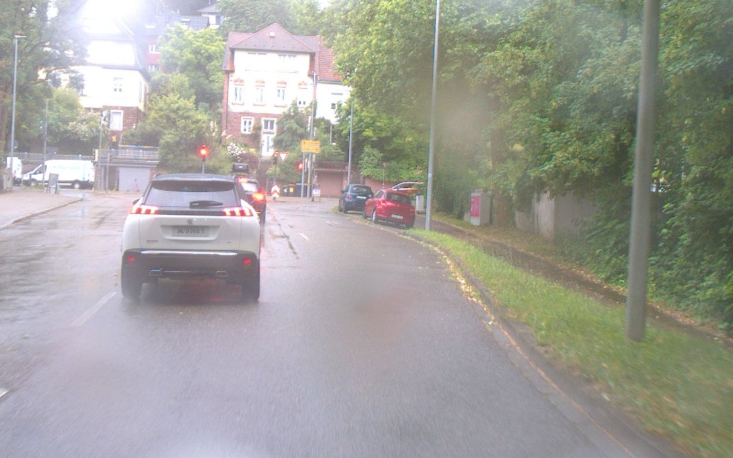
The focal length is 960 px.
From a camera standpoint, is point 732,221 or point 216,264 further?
point 732,221

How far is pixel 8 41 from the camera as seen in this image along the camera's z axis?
5487cm

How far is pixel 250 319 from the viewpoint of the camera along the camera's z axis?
11142mm

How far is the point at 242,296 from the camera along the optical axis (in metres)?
11.4

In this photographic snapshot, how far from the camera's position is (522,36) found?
100ft

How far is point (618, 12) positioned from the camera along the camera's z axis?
28823 millimetres

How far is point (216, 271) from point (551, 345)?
4.24m

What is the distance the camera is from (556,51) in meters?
30.8

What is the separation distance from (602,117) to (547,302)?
2109 cm

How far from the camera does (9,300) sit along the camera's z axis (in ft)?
36.2

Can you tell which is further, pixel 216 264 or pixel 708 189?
pixel 708 189

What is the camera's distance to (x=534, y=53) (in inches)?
1246

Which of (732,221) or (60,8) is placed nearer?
(732,221)

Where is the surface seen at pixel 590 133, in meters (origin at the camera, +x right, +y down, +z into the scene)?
(6.65, -2.72, 29.10)

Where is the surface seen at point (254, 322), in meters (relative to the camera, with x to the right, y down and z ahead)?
(-1.21, 0.96, 10.33)

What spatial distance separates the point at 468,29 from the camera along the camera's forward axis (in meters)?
34.3

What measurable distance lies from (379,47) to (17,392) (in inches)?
1262

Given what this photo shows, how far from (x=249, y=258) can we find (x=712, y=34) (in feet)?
46.9

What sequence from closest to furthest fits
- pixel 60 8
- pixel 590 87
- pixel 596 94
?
pixel 590 87 → pixel 596 94 → pixel 60 8

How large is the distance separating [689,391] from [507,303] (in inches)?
215

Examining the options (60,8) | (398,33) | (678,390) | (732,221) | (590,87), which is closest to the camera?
(678,390)

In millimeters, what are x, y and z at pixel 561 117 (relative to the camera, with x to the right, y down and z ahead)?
(6128, -3345, 30603)

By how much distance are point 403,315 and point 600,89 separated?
16.9 metres
